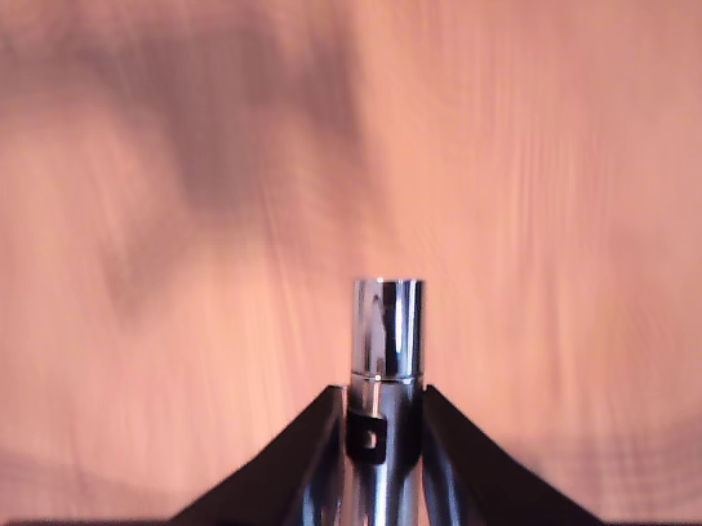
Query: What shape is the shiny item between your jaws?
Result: It is a slim cylinder with a flat end.
Query: Tell me the distance between the camera and the tabletop at (595, 227). Tell me briefly.
Result: Close to 24.9 centimeters.
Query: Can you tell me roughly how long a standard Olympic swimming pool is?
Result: About 50 metres
Query: Estimate depth: the metallic laser pointer at (387, 337). Tell me briefly.
Result: 11.2 centimeters.
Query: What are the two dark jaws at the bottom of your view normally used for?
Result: They are normally used for gripping and holding objects.
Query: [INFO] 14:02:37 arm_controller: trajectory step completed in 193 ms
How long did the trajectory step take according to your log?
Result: The trajectory step took 193 ms.
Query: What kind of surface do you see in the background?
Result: A blurry, wood-like surface
